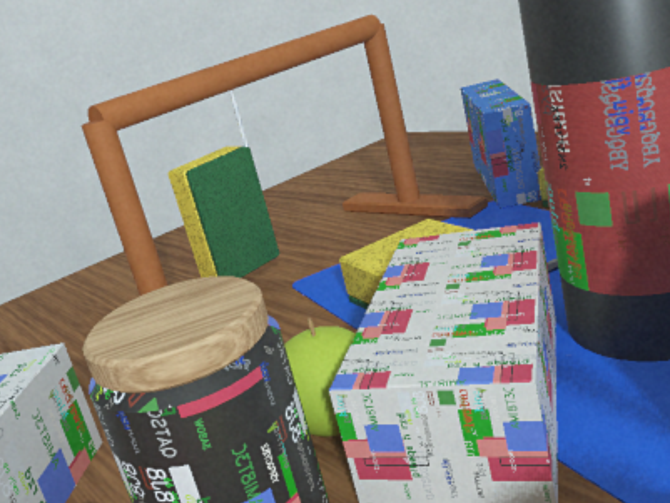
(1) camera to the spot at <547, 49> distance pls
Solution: 37.2 centimeters
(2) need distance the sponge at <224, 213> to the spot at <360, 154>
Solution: 48.3 centimeters
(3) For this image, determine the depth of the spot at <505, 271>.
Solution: 39.7 centimeters
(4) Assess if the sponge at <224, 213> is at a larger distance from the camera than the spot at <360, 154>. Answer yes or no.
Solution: No
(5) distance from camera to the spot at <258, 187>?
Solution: 59.8 centimeters
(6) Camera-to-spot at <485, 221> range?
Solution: 66.4 centimeters
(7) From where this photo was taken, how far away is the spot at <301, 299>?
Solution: 59.8 centimeters
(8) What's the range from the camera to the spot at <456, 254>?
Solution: 43.4 centimeters
